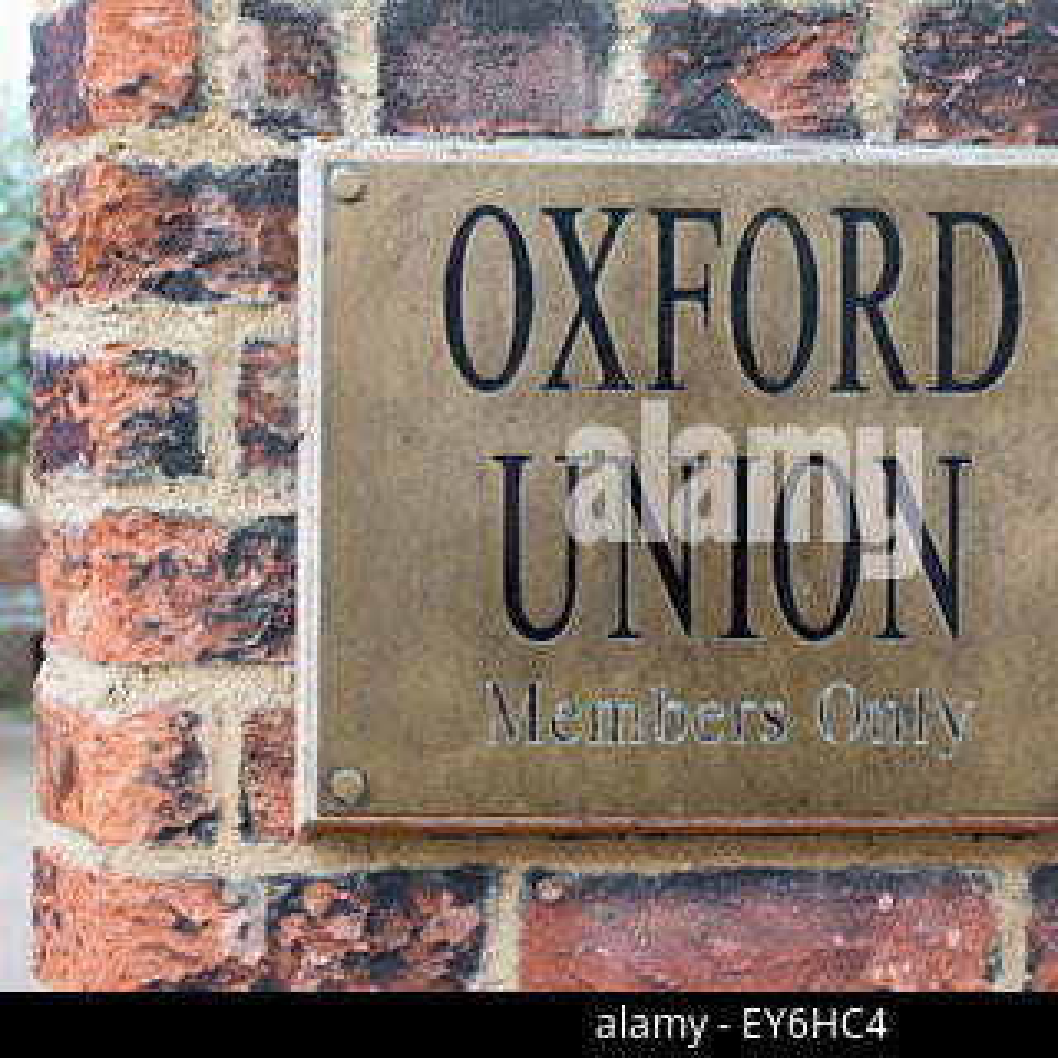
Let me know the length of the red brick at (762,930).
21.9 cm.

